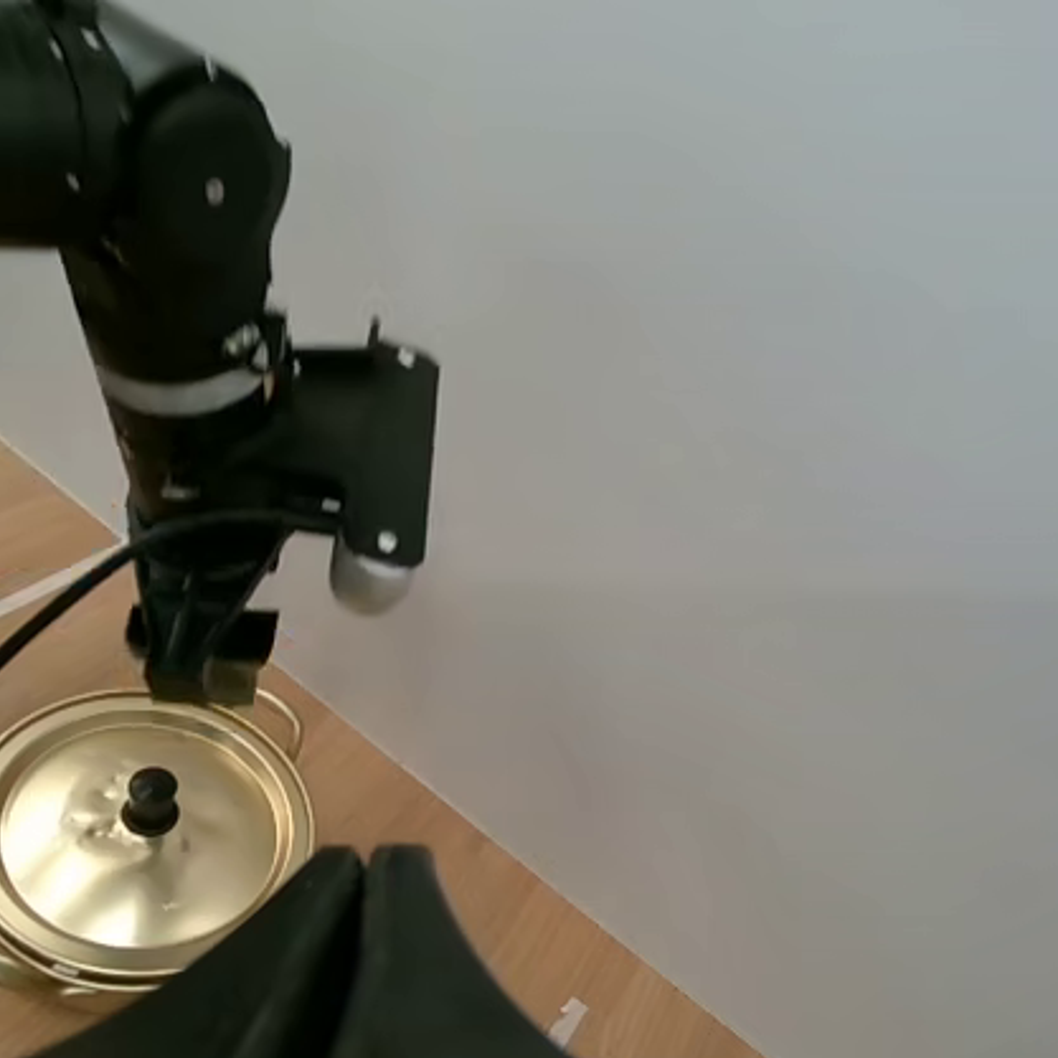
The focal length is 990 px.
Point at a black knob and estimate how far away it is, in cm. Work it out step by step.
Position in the image: (153, 787)
Edge pixels: (150, 767), (150, 835)
Span in the image = 835 − 767 = 68 px
Actual span ≈ 3.4 cm
Distance from the camera = focal length × actual span / span in the image = 990 × 3.4 / 68 = 49.5 cm
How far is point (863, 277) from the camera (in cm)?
39.8
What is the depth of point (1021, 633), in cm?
42.5
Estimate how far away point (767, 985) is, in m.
0.590
